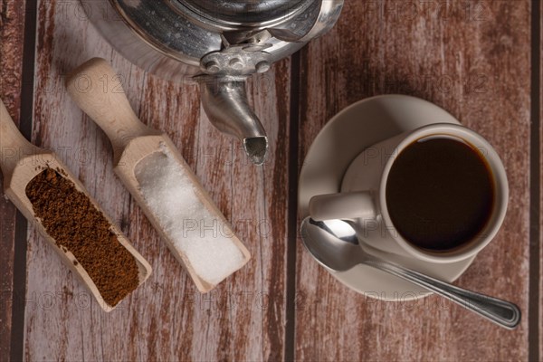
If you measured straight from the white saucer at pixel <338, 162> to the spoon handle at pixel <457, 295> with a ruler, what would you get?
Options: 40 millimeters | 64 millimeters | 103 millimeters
103 millimeters

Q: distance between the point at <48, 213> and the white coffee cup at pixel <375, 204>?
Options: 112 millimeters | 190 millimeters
190 millimeters

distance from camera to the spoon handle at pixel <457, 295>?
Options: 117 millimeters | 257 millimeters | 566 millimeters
566 millimeters

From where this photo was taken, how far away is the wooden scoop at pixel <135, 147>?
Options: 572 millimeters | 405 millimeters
572 millimeters

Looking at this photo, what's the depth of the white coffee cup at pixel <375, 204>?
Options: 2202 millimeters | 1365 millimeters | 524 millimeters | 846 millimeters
524 millimeters

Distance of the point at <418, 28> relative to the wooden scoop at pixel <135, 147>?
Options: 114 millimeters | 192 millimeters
192 millimeters

